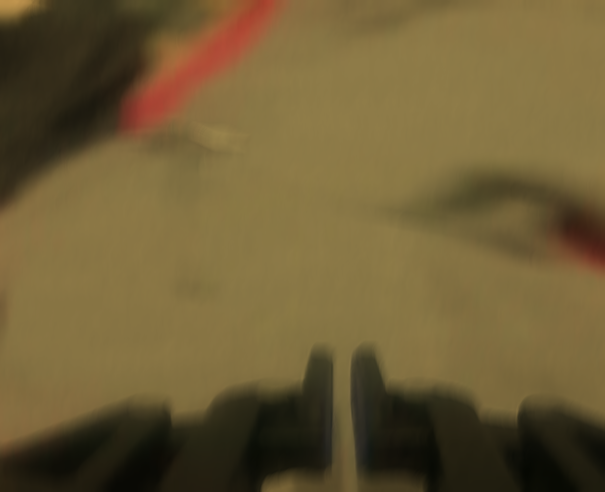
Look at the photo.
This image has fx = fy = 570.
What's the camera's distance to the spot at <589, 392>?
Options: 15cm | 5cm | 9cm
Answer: 15cm
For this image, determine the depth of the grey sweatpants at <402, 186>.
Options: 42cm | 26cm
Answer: 26cm
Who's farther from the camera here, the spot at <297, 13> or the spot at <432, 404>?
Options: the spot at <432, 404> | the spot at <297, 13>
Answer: the spot at <297, 13>
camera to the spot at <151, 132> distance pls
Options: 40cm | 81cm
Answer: 40cm
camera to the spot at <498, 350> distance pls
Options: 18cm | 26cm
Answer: 18cm
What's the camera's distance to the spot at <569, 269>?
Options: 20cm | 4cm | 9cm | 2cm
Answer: 20cm
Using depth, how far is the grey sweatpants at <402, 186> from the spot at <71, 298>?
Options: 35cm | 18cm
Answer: 18cm
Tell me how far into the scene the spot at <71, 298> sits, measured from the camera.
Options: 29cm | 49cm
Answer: 29cm
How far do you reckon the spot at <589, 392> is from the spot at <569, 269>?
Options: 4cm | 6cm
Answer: 6cm
